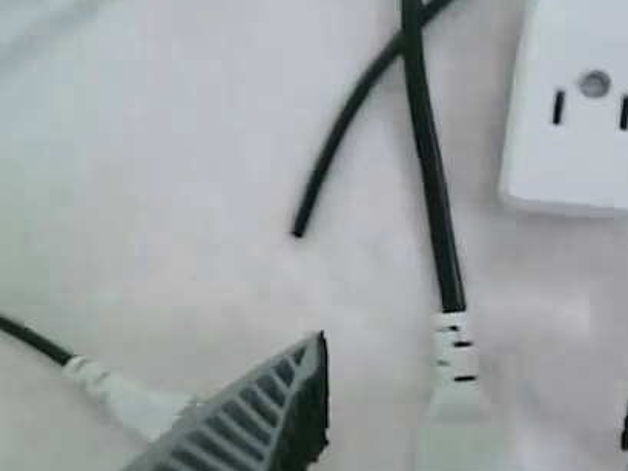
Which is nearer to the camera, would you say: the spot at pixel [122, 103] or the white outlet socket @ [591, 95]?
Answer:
the white outlet socket @ [591, 95]
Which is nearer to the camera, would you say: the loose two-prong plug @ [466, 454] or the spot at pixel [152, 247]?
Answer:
the loose two-prong plug @ [466, 454]
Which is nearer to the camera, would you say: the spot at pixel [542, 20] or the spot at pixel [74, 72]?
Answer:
the spot at pixel [542, 20]
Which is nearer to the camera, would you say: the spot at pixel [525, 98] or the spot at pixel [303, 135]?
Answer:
the spot at pixel [525, 98]
